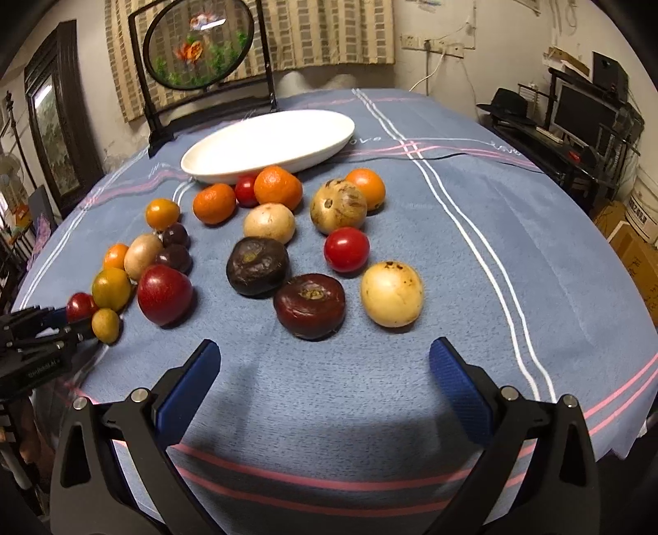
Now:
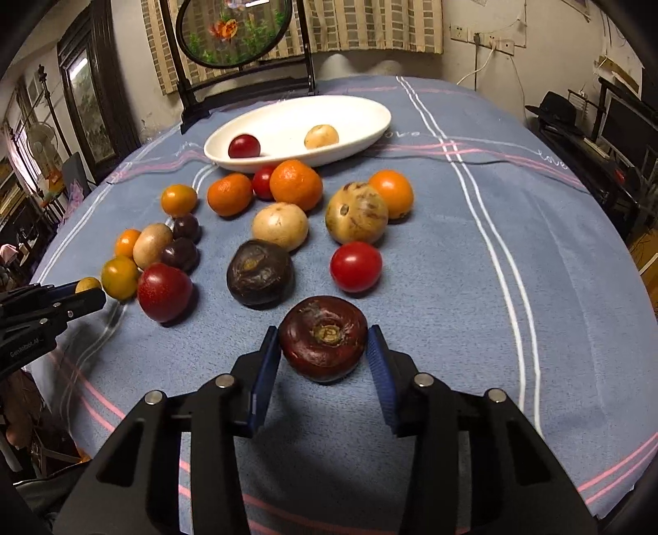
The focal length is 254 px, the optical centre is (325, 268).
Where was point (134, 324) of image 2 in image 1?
[131, 334]
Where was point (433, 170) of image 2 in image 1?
[398, 167]
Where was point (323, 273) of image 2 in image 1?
[315, 261]
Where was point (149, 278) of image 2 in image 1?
[149, 280]
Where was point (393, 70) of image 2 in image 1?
[347, 84]
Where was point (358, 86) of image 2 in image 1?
[316, 101]
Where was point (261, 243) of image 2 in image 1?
[256, 238]
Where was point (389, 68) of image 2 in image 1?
[343, 82]
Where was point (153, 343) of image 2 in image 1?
[157, 346]
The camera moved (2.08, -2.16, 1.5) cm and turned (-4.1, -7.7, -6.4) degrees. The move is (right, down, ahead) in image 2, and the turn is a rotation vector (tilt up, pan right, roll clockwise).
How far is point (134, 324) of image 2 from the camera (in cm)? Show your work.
In image 1: (131, 334)
Lens distortion: too large to triangulate
Estimated depth ≈ 15.9 cm
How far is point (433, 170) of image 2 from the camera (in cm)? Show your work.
In image 1: (398, 167)
Lens distortion: too large to triangulate
Estimated depth ≈ 23.1 cm
